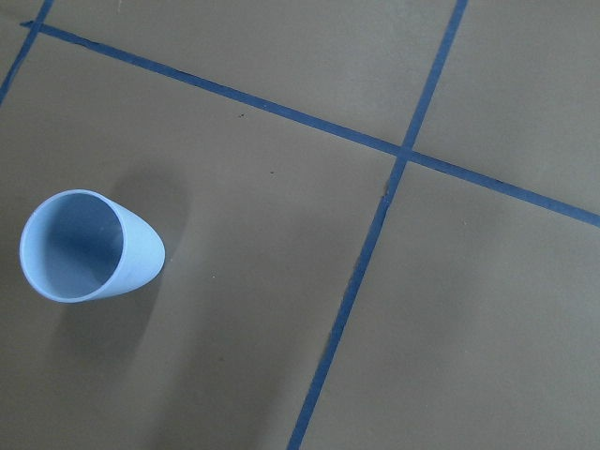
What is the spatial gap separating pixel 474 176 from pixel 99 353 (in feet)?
1.243

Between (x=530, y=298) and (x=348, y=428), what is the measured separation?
0.195m

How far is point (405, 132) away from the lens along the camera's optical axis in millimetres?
408

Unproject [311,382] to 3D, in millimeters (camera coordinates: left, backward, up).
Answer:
(-9, -380, -139)

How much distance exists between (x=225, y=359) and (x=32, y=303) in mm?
191

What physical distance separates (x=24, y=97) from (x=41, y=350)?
25.1cm

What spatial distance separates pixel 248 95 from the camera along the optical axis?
0.423 meters

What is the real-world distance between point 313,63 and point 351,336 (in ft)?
0.858

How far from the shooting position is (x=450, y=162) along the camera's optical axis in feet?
1.319

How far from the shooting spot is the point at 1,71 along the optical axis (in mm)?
442

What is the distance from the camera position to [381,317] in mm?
385

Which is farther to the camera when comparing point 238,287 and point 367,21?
point 367,21

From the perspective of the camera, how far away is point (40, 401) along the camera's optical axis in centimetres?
39.0

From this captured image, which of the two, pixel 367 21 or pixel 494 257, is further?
pixel 367 21

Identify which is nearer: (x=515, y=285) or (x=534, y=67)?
(x=515, y=285)

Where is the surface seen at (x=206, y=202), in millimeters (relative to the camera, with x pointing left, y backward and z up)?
(89, -409, 20)

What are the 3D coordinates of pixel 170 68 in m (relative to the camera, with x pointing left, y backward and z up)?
(0.130, -0.432, 0.154)

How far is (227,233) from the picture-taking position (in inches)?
15.89

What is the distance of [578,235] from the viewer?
15.17 inches

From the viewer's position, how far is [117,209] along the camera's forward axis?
30.5 cm

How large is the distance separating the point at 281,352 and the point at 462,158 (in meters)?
0.242
